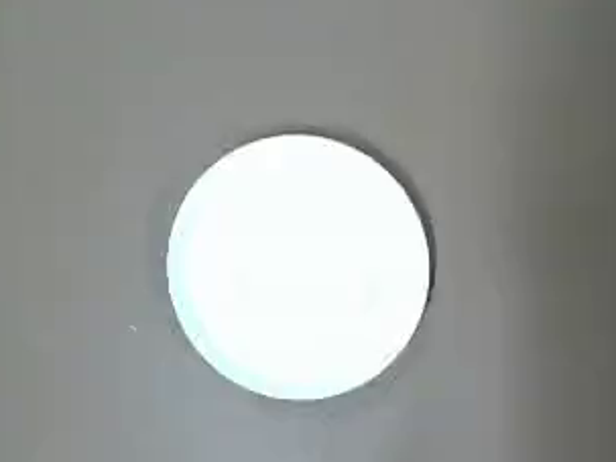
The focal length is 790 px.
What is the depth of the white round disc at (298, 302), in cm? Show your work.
Actual span ≈ 18.5 cm
Opposite edges: (298, 135), (298, 397)
Span in pixels = 397 - 135 = 262 px
Distance from the camera = focal length · actual span / span in pixels = 790 · 18.5 / 262 = 55.8 cm
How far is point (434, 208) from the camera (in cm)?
56.1
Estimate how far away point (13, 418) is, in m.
0.60
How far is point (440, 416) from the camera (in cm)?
58.4
